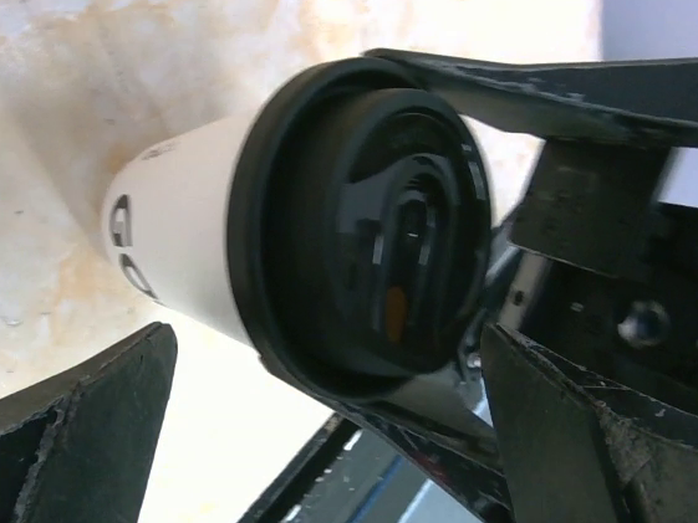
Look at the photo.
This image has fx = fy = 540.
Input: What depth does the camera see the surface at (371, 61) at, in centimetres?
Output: around 13.3 cm
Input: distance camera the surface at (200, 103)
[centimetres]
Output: around 23.3 cm
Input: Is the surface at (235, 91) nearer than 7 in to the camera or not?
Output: no
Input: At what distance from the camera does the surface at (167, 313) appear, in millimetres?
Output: around 240 mm
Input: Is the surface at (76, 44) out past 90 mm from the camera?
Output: yes
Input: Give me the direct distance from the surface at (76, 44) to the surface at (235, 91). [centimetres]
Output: around 7.2 cm
